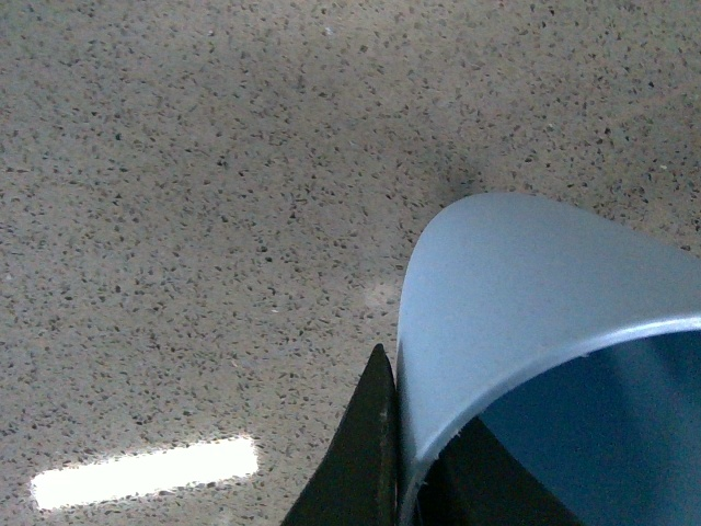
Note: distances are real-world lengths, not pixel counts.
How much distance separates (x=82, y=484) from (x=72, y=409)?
0.037 metres

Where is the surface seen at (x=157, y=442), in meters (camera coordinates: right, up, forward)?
(-0.090, -0.080, 0.202)

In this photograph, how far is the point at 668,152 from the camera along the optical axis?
19.2cm

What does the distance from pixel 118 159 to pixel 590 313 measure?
0.193 metres

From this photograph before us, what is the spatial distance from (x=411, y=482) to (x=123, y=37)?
207mm

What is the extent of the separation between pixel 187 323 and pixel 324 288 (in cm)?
6.4

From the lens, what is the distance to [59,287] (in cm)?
19.3

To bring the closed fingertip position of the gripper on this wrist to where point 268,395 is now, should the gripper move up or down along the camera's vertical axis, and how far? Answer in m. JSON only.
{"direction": "down", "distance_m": 0.036}

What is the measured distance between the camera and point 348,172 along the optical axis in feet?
0.630

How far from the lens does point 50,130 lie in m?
0.188

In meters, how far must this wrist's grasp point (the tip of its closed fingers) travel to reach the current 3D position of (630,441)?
0.073

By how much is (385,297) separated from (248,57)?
0.395 feet

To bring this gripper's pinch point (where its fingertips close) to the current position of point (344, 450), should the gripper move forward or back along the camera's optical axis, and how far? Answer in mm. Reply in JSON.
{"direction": "back", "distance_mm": 35}

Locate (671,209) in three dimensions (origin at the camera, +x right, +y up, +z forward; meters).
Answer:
(0.145, 0.027, 0.195)

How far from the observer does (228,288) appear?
0.640 feet

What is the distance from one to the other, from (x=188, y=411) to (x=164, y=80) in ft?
0.484

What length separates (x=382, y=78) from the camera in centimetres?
18.9

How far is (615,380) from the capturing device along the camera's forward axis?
12.5 centimetres

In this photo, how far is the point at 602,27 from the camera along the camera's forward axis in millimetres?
188

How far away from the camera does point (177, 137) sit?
0.189 m

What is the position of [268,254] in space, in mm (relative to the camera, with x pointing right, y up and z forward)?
(-36, 7, 194)

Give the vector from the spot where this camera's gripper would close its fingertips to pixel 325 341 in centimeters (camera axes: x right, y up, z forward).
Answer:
(-2.0, -1.1, 9.7)
